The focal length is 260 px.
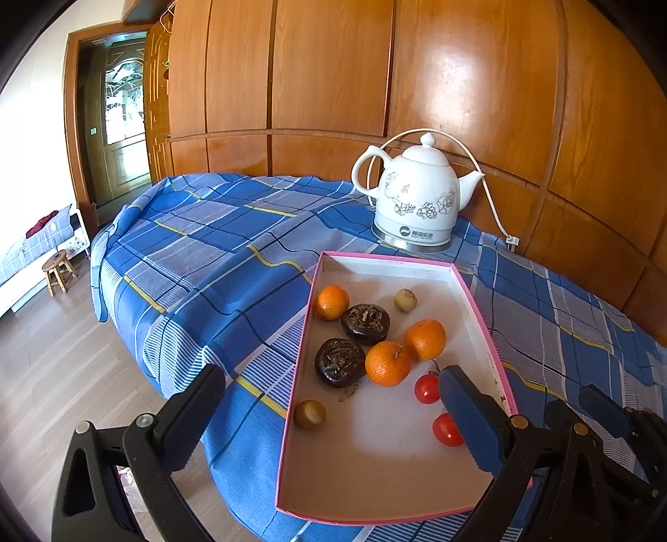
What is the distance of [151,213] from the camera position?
534 mm

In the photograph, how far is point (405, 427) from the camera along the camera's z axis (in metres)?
0.181

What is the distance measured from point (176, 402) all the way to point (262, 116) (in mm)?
835

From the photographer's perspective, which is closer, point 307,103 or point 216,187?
point 307,103

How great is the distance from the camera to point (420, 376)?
0.220 metres

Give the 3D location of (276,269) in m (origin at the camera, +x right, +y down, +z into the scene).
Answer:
(-0.069, -0.027, 0.320)

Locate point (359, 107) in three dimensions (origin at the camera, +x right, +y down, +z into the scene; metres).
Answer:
(0.069, -0.444, 0.502)

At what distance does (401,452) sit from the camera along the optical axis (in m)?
0.164

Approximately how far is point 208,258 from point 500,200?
1.932ft

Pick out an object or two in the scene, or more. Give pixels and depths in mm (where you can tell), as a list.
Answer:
- wall panels (333, 66)
- tray (445, 295): 314 mm
- floor (54, 375)
- kettle (416, 200): 362 mm

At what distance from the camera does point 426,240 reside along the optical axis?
0.401 metres

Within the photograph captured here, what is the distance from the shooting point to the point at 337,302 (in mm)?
261

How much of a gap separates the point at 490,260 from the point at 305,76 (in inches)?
25.39

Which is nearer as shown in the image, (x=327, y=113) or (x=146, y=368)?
(x=146, y=368)

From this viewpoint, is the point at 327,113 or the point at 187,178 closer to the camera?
the point at 327,113

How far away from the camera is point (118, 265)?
354 millimetres

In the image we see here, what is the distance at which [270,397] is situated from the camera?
0.199 meters

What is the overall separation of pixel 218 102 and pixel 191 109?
0.223 m
